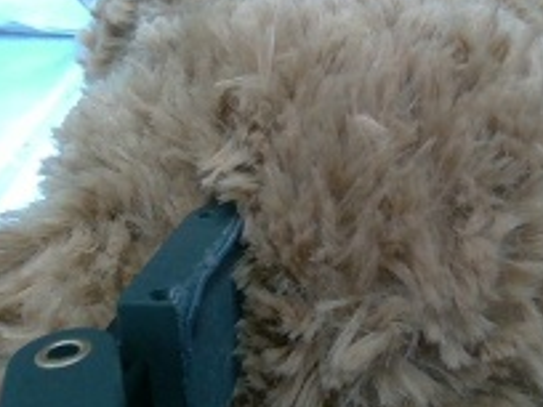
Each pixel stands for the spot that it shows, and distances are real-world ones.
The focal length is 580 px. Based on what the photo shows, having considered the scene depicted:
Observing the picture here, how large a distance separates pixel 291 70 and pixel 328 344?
0.041 meters

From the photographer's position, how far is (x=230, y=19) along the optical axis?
98mm

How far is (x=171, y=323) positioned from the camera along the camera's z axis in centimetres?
6.6

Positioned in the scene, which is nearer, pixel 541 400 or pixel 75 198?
pixel 541 400

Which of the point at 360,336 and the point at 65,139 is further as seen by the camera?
the point at 65,139

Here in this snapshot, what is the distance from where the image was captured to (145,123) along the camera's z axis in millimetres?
100

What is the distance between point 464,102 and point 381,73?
0.043 ft

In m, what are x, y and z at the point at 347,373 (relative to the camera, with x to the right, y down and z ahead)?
(0.010, 0.023, 0.077)

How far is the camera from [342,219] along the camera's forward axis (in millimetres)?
81

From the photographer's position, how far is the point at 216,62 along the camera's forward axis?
3.77 inches

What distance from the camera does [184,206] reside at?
0.093 meters

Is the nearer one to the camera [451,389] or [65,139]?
[451,389]

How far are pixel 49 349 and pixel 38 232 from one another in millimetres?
34

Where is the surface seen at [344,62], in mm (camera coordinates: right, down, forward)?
(11, -22, 88)

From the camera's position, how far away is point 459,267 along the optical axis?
7.8cm

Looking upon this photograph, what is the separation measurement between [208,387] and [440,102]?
0.166ft

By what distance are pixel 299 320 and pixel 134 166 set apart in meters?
0.037

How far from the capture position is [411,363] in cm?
7.7

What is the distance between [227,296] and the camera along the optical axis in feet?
0.263

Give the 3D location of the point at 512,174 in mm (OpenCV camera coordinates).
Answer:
(36, -4, 81)
